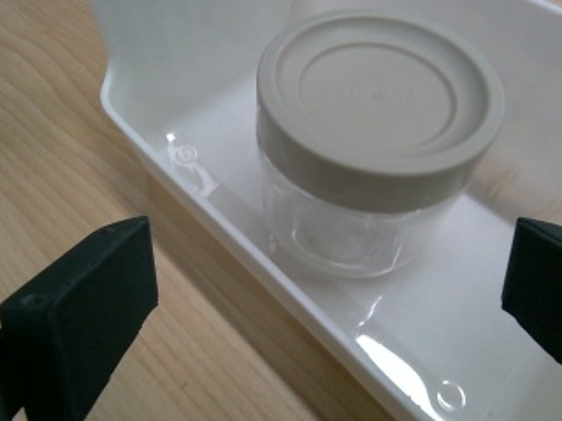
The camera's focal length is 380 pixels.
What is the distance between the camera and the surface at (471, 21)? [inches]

6.9in

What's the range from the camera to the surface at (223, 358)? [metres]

0.161m

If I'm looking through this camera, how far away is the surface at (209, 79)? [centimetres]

22.7cm

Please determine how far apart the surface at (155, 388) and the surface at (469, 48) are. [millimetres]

176mm

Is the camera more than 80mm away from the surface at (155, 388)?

yes

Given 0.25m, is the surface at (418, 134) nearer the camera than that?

yes

